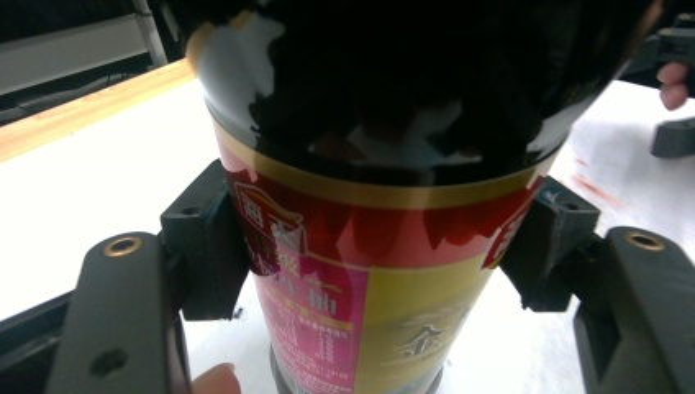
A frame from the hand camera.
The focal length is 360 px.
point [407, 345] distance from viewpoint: 9 cm
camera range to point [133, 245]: 7 cm
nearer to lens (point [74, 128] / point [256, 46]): point [256, 46]
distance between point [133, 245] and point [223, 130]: 3 cm
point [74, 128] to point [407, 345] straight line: 41 cm
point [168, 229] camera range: 8 cm
